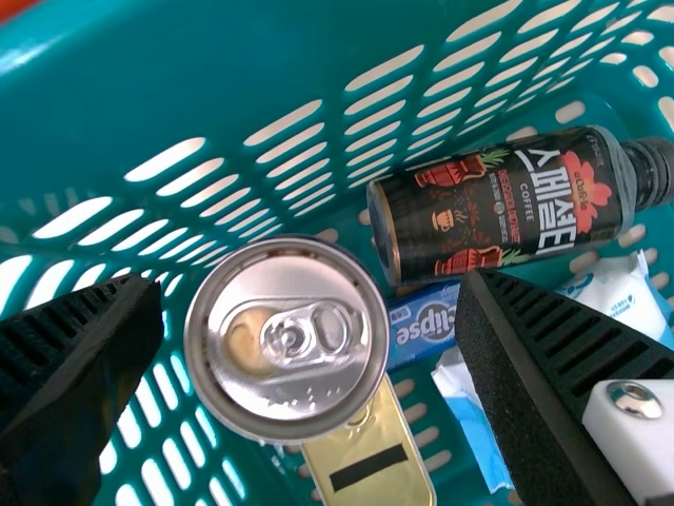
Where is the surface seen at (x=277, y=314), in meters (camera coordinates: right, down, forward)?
(-0.016, 0.018, 0.109)

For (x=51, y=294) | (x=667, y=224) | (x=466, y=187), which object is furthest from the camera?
(x=667, y=224)

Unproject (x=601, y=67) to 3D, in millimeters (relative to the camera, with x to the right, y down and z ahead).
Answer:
(156, -105, 240)

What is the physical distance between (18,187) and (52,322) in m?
0.030

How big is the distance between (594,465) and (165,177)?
4.48 inches

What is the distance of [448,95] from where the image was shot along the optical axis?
0.545 feet

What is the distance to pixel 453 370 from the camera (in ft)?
0.757

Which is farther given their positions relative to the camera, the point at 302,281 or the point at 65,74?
the point at 302,281

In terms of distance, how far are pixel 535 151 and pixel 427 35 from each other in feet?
0.379

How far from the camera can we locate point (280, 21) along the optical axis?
0.077 meters

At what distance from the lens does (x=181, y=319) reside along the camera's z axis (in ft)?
0.768

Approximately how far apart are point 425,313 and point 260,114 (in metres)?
0.167

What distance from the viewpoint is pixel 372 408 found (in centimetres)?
21.4

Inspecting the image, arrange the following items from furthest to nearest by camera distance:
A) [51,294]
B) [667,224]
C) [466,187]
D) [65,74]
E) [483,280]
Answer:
[667,224] > [466,187] > [51,294] > [483,280] > [65,74]

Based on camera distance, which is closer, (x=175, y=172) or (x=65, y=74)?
(x=65, y=74)

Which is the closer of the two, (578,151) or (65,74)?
(65,74)

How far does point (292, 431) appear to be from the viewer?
10.8cm

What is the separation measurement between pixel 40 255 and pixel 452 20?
5.22 inches

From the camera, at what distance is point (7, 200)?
3.42 inches

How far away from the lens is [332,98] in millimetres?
121

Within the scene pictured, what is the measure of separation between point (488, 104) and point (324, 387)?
0.162 meters

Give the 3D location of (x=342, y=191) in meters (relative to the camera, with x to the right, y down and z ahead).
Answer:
(0.003, -0.030, 0.224)

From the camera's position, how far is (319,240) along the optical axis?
0.112m
